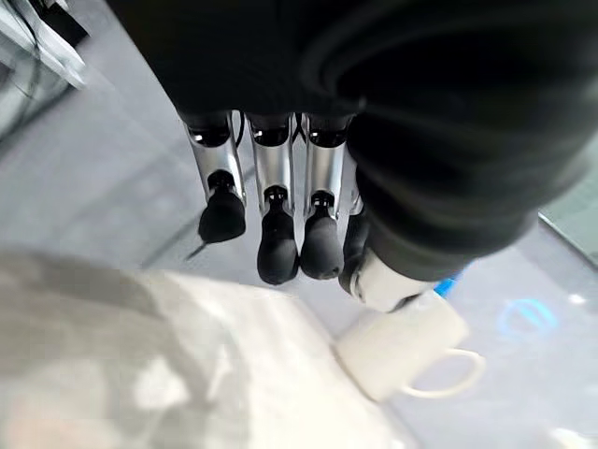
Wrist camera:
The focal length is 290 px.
> Measure the straight-line distance from the spot at (42,389) to the spot at (229,414). In cm, please. Round it.
6 cm.
> The spot at (42,389) and the spot at (323,231): which of them is farther from the lens?
The spot at (323,231).
> If I'm looking through this camera, how far away is the spot at (325,112) (cm)? Round it.
7 cm.
> What is the depth separation between the spot at (133,289) and the spot at (108,245), the farther of the two (cm)? Round it.
35 cm.
> What distance separates the spot at (90,34) from the camera (cm)? Round it.
57 cm.
